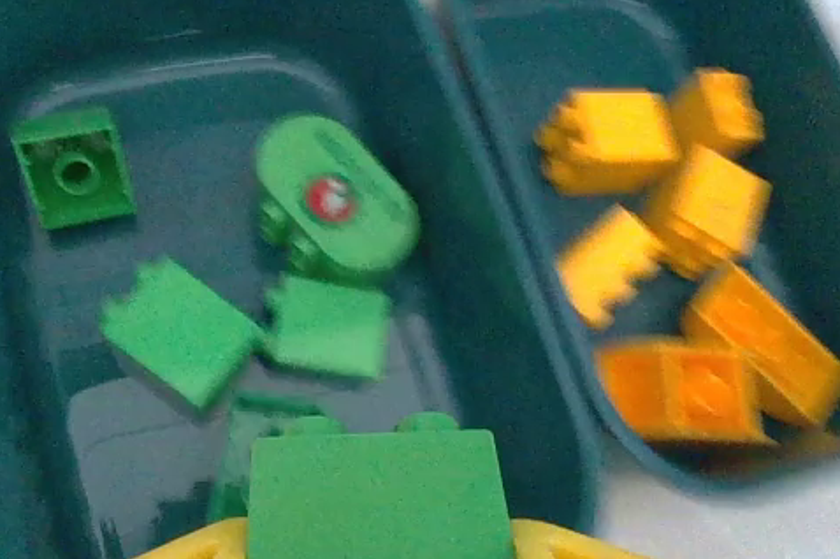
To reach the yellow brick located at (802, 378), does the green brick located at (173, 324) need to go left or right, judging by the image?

right

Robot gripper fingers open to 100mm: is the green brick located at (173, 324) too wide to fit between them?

no

